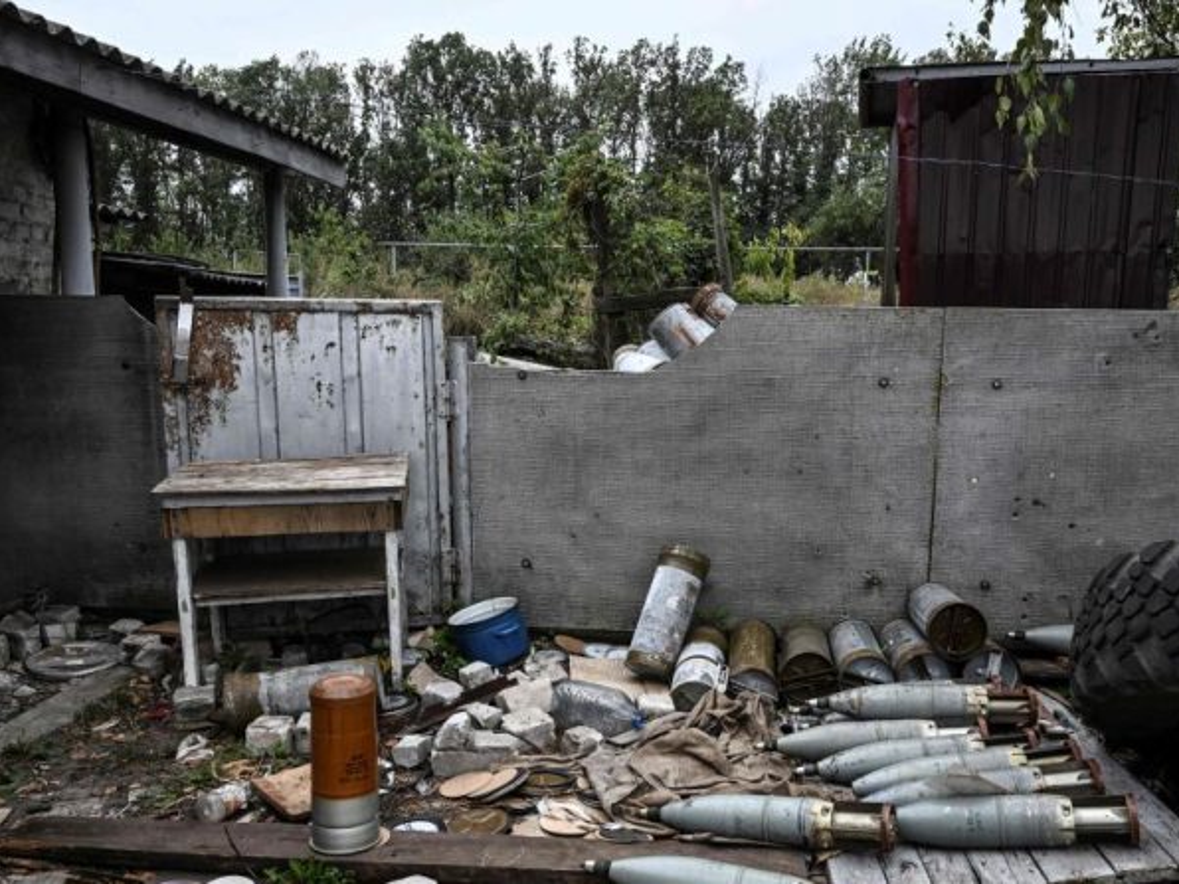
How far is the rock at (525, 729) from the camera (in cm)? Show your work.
Edge pixels: (502, 714), (554, 745)
Physical size ≈ 28.6 cm
Size in the image = √((554 − 502)² + (745 − 714)²) = 61 px
Focal length ≈ 900 px
Depth = focal length × physical size / size in the image = 900 × 28.6 / 61 = 422.0 cm
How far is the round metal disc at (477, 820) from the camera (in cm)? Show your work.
Edge pixels: (445, 820), (509, 820)
Physical size ≈ 26.7 cm
Size in the image = 509 − 445 = 64 px
Depth = focal length × physical size / size in the image = 900 × 26.7 / 64 = 375.5 cm
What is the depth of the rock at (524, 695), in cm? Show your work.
Edge pixels: (496, 696), (552, 694)
Physical size ≈ 28.6 cm
Size in the image = √((552 − 496)² + (696 − 694)²) = 56 px
Depth = focal length × physical size / size in the image = 900 × 28.6 / 56 = 459.6 cm
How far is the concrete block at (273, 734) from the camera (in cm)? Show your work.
Edge pixels: (244, 736), (295, 736)
Physical size ≈ 23.9 cm
Size in the image = 295 − 244 = 51 px
Depth = focal length × physical size / size in the image = 900 × 23.9 / 51 = 421.8 cm
